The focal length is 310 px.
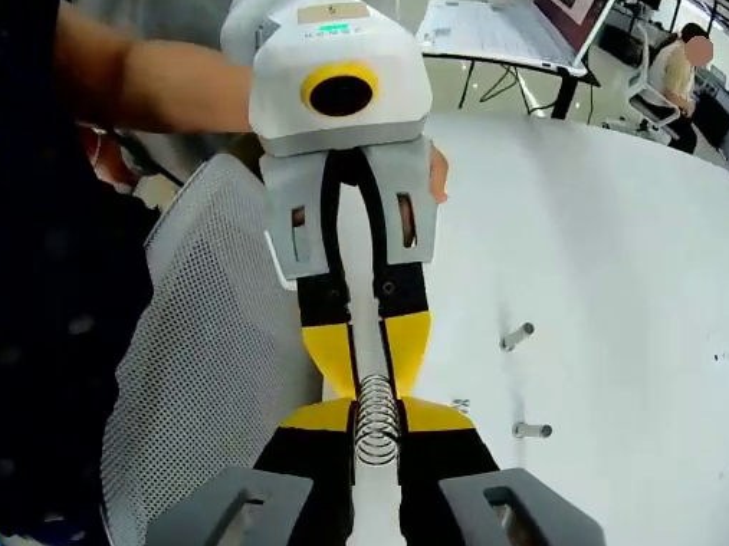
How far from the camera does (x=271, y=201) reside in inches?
5.32

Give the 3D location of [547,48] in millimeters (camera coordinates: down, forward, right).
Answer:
(-343, 306, 279)

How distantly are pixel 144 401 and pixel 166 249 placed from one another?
10.9 centimetres

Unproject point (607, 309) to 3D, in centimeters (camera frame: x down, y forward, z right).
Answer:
(4.6, 28.1, 29.4)

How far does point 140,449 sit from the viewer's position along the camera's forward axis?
5.62 inches

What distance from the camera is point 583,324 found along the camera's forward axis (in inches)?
10.98

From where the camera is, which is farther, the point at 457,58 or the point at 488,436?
the point at 457,58

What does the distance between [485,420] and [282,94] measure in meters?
0.30

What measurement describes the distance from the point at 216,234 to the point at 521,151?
1.454ft

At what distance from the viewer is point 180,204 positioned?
190 millimetres

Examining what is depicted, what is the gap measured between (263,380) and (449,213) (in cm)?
28.4

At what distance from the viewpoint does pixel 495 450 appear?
235mm

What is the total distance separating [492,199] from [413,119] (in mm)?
296

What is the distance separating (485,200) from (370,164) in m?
0.28

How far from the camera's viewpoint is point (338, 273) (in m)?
0.14

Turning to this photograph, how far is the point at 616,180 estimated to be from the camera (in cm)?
37.3

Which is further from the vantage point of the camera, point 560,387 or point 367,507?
point 560,387

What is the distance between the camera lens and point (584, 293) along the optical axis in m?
0.29

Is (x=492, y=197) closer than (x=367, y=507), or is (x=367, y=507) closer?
(x=367, y=507)

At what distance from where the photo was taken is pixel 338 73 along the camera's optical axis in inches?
3.23

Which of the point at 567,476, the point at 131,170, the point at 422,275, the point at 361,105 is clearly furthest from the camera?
the point at 131,170

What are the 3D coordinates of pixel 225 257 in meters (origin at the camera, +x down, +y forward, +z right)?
(-0.012, 0.231, -0.114)

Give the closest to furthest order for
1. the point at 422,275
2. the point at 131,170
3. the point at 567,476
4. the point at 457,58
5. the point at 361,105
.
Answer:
the point at 361,105 < the point at 422,275 < the point at 567,476 < the point at 457,58 < the point at 131,170
